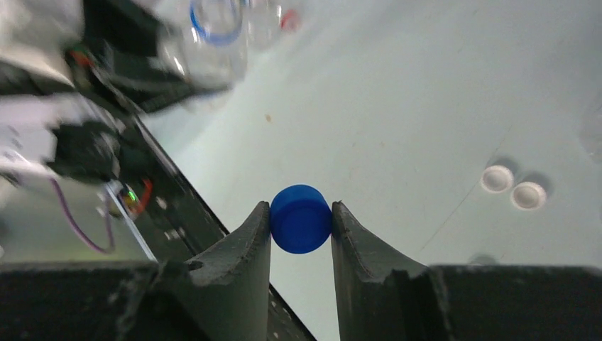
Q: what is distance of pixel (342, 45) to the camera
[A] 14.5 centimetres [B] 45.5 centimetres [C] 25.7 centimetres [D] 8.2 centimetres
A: [B] 45.5 centimetres
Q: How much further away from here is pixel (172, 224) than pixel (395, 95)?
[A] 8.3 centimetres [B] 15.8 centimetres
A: [A] 8.3 centimetres
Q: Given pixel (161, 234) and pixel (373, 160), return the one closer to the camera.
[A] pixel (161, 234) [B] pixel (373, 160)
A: [B] pixel (373, 160)
